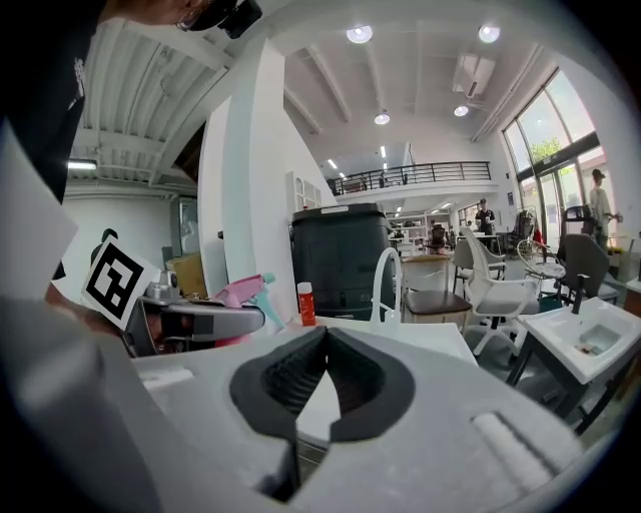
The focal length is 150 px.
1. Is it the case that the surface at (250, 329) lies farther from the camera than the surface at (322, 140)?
No.
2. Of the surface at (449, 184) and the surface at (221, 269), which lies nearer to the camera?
The surface at (221, 269).
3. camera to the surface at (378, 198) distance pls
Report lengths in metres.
5.2 m.
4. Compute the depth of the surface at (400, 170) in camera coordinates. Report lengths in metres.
5.1 m.
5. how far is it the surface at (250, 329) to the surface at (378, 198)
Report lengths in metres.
5.8 m.
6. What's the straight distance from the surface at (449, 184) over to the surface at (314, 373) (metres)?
6.5 m.
